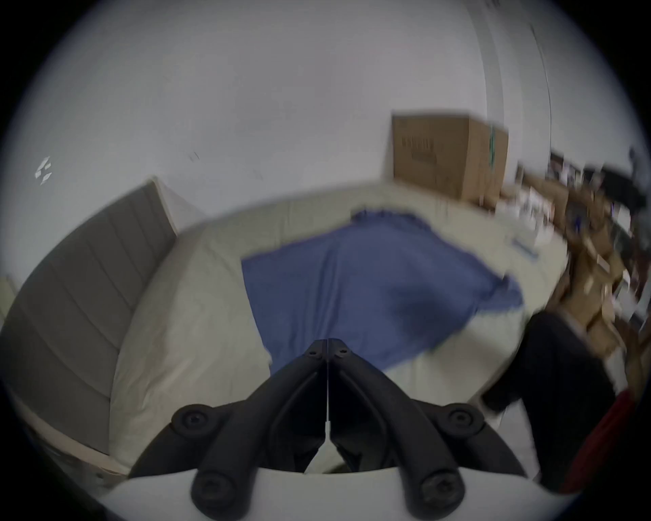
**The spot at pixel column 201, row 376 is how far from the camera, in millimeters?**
257

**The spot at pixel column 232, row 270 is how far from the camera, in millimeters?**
472

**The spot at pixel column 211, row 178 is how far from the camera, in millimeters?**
880

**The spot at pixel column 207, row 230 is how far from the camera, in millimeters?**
708

